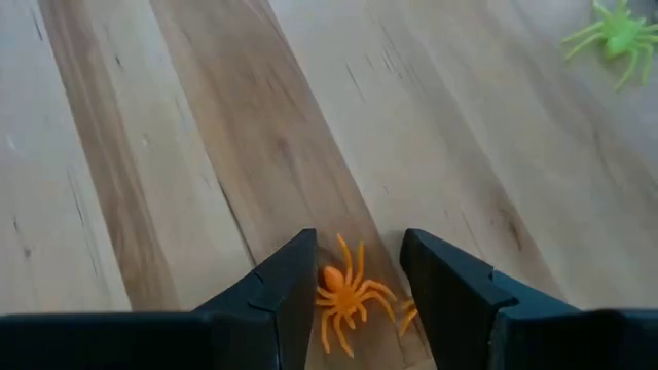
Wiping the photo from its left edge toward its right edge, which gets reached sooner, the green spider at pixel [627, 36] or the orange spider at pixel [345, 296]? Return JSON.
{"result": "the orange spider"}
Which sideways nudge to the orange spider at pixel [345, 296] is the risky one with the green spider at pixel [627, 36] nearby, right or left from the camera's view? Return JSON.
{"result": "right"}
